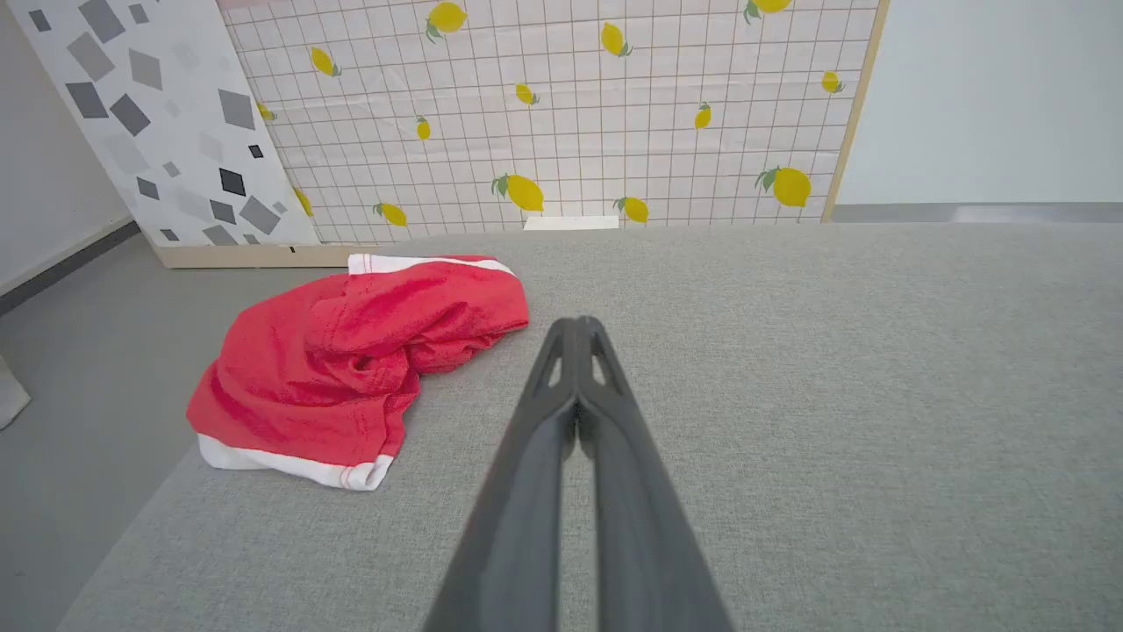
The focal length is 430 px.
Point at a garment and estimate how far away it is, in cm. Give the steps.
Position in the image: (352, 360)
Edge pixels: (243, 471), (441, 258)
Apparent span = sqrt((441 - 243)^2 + (471 - 258)^2) = 291 px
Actual span ≈ 19.3 cm
Depth = focal length * actual span / apparent span = 430 * 19.3 / 291 = 28.5 cm
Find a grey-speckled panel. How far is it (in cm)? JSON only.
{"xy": [149, 113], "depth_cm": 94.3}
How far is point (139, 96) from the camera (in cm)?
92.1
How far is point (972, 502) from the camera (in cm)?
20.6
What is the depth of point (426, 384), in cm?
30.3
